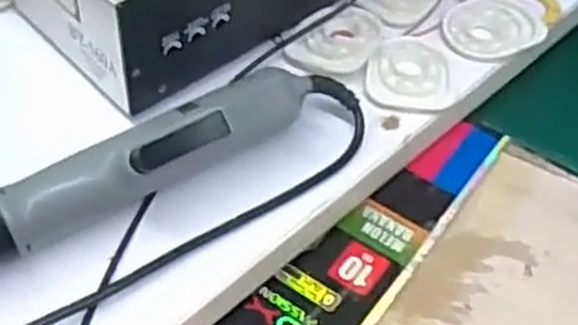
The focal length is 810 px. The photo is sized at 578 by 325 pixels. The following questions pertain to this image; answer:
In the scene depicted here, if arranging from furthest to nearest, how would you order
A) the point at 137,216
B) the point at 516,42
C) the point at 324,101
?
the point at 516,42 → the point at 324,101 → the point at 137,216

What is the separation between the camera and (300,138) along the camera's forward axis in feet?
1.406

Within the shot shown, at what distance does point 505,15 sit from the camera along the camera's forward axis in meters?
0.502

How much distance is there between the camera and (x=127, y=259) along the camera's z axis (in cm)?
38.0

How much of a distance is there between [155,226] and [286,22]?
0.156 metres

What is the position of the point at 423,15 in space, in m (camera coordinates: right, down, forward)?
(0.081, -0.089, 0.502)

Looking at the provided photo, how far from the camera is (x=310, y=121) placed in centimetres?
43.4

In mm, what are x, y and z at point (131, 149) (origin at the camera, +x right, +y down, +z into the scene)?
(-72, -6, 371)

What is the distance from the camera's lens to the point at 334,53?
18.52 inches

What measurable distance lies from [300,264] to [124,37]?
0.145 meters

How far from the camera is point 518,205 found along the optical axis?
44.5 centimetres

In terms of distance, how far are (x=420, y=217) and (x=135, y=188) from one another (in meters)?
0.154

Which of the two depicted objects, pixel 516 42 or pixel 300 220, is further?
pixel 516 42

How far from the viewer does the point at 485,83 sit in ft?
1.585

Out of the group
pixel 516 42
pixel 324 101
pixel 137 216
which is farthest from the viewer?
pixel 516 42

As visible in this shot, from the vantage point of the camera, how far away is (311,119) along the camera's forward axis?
43.4cm

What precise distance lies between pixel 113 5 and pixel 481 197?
21.9 centimetres

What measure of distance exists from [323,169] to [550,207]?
0.124m

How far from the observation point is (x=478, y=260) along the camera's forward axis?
1.399ft

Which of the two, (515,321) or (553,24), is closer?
(515,321)

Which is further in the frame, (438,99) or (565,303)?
(438,99)

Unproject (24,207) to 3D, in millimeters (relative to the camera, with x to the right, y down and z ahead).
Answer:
(-115, 20, 345)

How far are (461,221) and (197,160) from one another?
0.473ft
